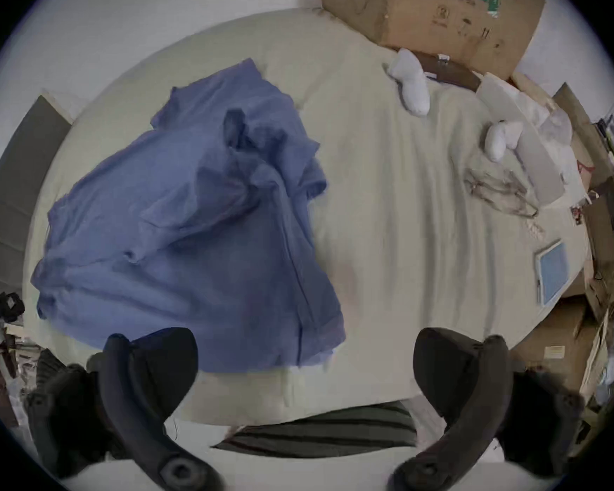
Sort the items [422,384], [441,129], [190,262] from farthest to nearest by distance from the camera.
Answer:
[441,129] > [190,262] > [422,384]

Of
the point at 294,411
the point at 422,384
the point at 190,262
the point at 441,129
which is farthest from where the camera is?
the point at 441,129

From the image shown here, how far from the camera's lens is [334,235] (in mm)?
167

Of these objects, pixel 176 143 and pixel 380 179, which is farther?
pixel 176 143

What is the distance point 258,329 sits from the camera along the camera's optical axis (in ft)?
0.497

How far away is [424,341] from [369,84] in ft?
1.041

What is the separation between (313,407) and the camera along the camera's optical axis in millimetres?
134

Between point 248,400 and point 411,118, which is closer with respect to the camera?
point 248,400

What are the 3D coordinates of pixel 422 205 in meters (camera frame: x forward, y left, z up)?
(0.173, -0.114, 0.039)

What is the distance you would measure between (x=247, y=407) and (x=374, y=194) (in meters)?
0.231

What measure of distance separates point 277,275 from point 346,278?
0.185ft

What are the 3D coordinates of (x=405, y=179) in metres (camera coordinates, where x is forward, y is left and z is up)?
(0.180, -0.101, 0.066)

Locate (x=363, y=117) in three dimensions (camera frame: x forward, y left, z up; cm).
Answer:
(20.1, -6.8, 15.3)

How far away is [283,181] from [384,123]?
0.478ft

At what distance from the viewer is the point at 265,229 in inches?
6.83

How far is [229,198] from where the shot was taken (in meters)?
0.174

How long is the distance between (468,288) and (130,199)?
0.422m

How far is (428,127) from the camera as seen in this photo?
0.200 metres

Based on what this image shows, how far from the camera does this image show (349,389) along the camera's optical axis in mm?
136

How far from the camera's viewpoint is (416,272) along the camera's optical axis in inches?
6.19

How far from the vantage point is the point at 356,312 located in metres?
0.152

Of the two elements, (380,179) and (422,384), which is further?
(380,179)

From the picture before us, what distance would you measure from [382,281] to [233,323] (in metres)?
0.129
